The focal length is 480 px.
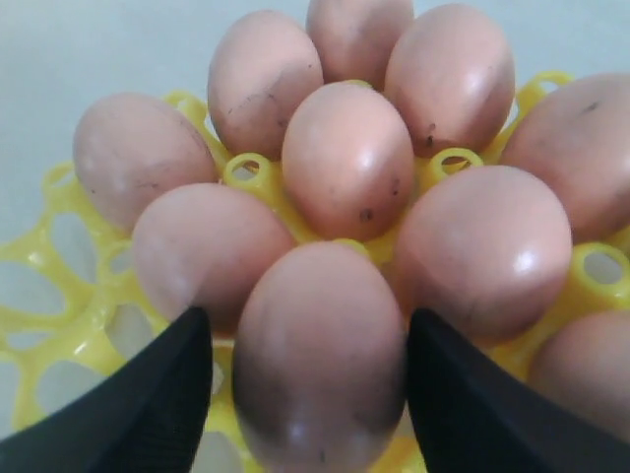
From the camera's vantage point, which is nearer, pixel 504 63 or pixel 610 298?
pixel 610 298

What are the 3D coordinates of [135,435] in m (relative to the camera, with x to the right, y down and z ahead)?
(-0.025, 0.031, 0.069)

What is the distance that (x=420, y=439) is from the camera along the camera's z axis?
10.7 cm

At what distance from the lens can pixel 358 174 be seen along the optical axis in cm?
13.6

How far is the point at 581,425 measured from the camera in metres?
0.07

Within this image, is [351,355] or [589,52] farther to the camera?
[589,52]

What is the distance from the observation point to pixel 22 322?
180 mm

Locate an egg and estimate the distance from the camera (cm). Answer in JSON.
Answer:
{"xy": [321, 379], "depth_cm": 9.5}

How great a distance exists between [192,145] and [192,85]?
108 mm

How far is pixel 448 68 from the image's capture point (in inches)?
5.77

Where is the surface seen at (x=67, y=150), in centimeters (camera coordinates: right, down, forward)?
(-12.0, -3.2, 23.9)

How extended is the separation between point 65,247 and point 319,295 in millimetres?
149

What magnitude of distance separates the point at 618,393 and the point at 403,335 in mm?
43

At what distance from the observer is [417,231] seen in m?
0.12

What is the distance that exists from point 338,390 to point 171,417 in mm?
31

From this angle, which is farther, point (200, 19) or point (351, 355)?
point (200, 19)

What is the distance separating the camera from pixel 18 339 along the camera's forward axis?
18.1 cm

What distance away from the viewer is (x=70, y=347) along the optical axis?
159mm

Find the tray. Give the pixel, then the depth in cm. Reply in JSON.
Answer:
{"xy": [59, 246], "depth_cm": 20.6}
